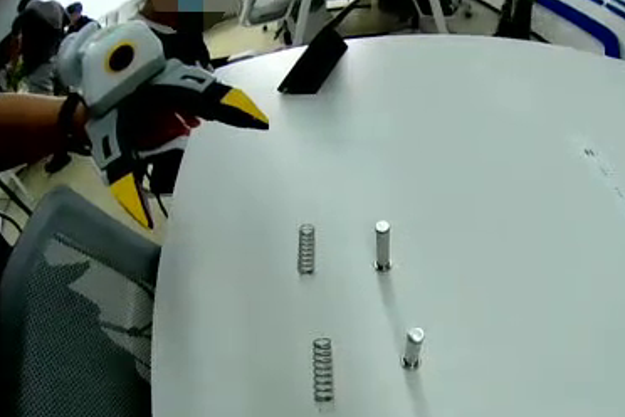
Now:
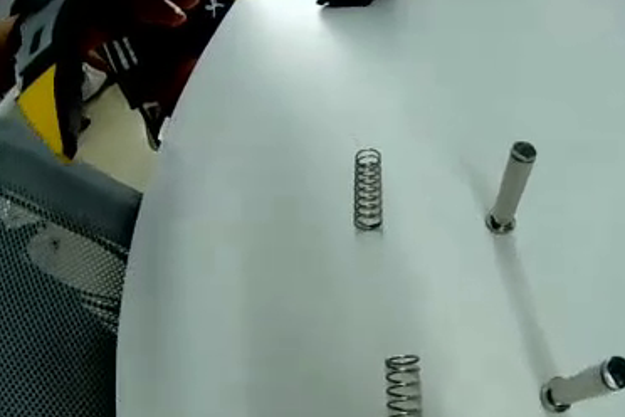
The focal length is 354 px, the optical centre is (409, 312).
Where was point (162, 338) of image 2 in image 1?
[184, 340]
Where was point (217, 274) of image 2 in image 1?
[219, 301]
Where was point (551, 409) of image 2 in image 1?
[409, 370]
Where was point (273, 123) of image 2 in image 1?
[248, 201]
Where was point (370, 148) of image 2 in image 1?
[308, 223]
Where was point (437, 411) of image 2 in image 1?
[343, 371]
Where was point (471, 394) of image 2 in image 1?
[361, 362]
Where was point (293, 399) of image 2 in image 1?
[265, 368]
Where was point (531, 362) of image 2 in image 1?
[397, 344]
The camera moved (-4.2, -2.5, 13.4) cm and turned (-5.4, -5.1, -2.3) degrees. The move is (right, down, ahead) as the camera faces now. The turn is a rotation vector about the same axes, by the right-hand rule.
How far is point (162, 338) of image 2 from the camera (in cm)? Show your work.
In image 1: (184, 340)
Lens distortion: too large to triangulate
Depth by eye ≈ 16.7 cm
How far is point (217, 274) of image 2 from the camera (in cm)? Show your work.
In image 1: (219, 301)
Lens distortion: too large to triangulate
Depth by eye ≈ 18.0 cm
